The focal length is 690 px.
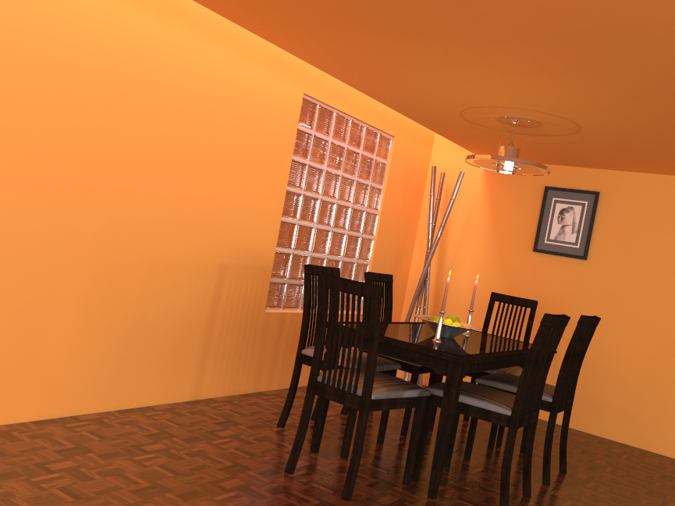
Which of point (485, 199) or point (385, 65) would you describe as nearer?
point (385, 65)

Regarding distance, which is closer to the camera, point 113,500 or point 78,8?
point 113,500

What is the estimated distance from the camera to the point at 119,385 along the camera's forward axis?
311cm

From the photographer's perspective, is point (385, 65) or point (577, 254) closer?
point (385, 65)

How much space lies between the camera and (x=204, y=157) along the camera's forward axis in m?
3.33

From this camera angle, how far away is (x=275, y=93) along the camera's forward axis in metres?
3.69

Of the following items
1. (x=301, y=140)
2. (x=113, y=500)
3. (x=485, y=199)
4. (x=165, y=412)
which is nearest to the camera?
(x=113, y=500)

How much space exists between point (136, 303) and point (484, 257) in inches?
107

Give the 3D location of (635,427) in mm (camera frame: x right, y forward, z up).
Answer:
(1871, 4348, -1095)

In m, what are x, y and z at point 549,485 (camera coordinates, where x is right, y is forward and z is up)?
(0.98, 3.19, -1.07)

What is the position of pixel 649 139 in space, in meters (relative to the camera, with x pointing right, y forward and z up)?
(1.56, 3.50, 0.57)

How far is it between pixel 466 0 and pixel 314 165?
6.78ft

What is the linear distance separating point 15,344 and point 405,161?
10.0ft

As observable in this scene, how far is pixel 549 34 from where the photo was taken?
227 cm

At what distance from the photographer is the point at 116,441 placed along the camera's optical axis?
271cm

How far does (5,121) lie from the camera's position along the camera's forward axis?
2486 millimetres

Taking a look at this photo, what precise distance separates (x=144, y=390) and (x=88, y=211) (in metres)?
0.92

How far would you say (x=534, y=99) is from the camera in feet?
10.2

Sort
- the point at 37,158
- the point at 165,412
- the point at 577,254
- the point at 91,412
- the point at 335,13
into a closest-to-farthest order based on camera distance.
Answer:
1. the point at 335,13
2. the point at 37,158
3. the point at 91,412
4. the point at 165,412
5. the point at 577,254

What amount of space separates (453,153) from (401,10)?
117 inches

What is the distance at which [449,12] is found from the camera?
2.23 m

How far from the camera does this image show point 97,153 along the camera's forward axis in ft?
9.27

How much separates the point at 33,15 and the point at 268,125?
4.55 ft
